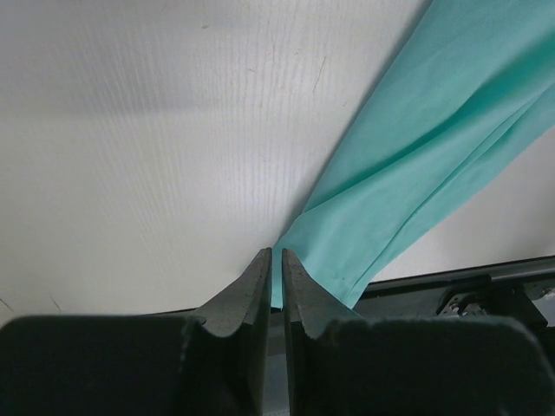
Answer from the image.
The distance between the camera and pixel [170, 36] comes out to 7 inches.
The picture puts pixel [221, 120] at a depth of 9 inches.
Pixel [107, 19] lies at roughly 7 inches from the camera.
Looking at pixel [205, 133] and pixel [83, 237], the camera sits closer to pixel [205, 133].
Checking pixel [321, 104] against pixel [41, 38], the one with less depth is pixel [41, 38].
